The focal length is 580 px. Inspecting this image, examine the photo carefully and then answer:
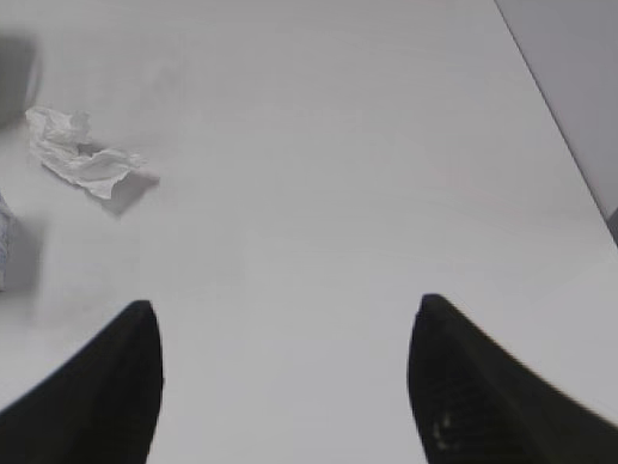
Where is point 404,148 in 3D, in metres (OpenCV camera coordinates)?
(0.078, -0.068, 0.477)

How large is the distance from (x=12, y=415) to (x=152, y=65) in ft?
1.60

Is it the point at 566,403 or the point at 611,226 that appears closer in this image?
the point at 566,403

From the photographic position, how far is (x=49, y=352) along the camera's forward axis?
0.35 metres

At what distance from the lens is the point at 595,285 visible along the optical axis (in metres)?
0.41

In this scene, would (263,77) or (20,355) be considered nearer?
(20,355)

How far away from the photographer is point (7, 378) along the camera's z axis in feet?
1.11

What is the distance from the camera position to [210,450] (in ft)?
1.06

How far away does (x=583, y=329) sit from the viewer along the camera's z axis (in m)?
0.39

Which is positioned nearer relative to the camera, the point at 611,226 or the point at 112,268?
the point at 112,268

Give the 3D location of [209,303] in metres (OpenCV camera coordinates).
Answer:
(-0.064, 0.046, 0.378)

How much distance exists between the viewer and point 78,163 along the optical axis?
1.354 ft

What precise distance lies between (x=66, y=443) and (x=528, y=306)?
366 mm

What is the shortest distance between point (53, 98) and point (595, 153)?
1.441ft

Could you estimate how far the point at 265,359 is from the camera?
1.171ft

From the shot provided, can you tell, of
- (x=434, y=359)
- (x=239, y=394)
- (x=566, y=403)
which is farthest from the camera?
(x=239, y=394)

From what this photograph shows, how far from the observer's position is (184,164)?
450 millimetres

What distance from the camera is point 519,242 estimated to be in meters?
0.43

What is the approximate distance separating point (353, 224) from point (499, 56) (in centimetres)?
25.8

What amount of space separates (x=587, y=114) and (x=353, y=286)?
9.56 inches

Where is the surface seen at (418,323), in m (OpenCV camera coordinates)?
(0.021, 0.017, 0.113)

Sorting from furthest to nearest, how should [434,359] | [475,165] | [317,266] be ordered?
[475,165] → [317,266] → [434,359]

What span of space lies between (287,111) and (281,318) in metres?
0.20
